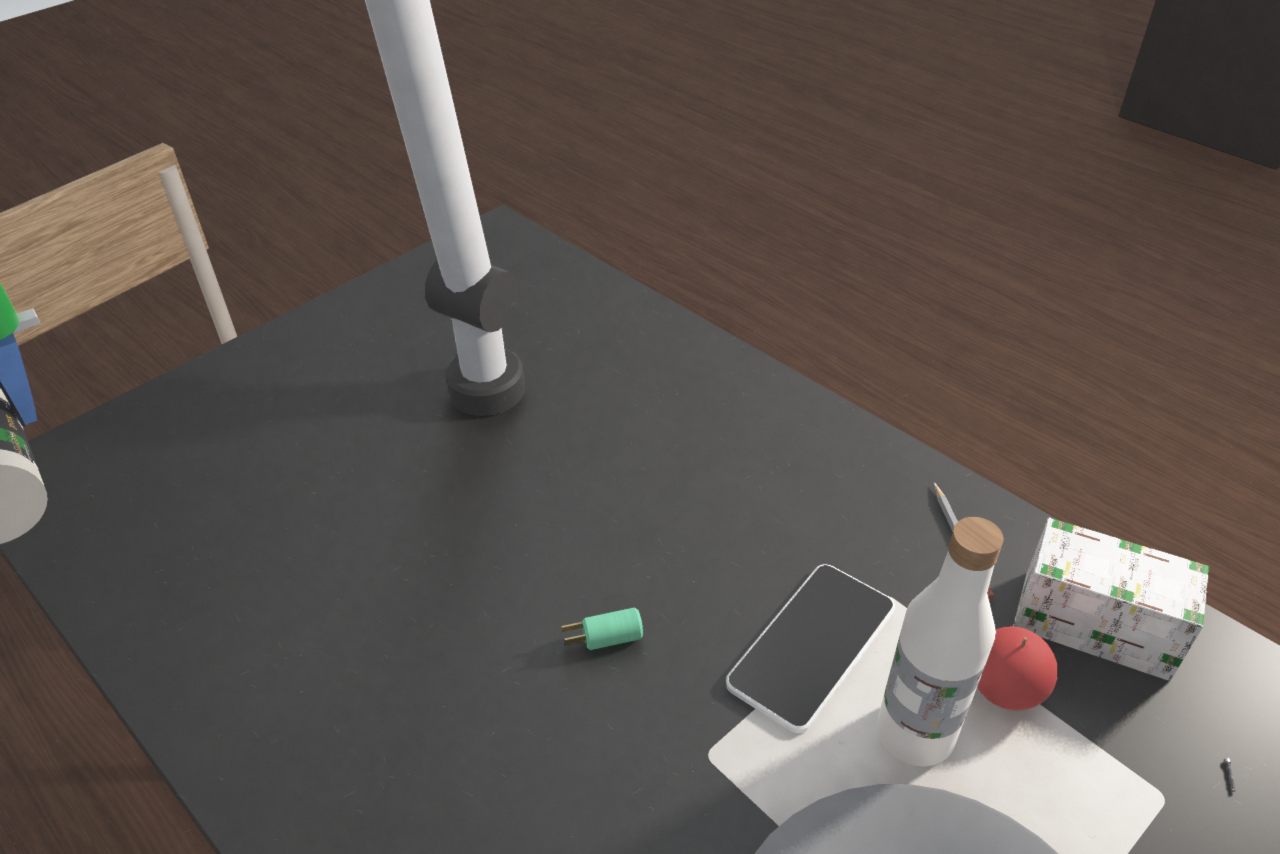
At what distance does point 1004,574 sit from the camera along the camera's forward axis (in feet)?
2.985

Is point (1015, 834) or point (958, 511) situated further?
point (958, 511)

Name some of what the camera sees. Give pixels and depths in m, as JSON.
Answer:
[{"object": "phone", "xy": [810, 648], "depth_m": 0.847}, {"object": "box", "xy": [1113, 598], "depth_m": 0.799}]

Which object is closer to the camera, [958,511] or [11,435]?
[11,435]

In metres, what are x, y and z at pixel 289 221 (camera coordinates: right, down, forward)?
(-1.007, -0.590, 2.970)

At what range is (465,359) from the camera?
1.040 meters

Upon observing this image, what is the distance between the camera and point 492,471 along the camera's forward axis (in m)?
1.012

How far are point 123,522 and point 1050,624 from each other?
0.834 meters

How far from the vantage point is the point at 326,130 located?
3.368 metres

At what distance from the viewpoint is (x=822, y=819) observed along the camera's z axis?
0.732 meters

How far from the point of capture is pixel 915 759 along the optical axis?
2.537 feet

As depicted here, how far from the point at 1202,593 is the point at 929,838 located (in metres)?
0.291

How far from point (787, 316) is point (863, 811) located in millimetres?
1962

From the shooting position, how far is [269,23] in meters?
4.015

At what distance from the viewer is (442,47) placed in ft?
12.555

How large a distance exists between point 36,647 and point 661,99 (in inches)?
98.01

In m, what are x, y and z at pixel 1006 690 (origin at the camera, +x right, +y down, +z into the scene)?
(0.276, 0.199, 0.780)

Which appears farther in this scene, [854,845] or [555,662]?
[555,662]
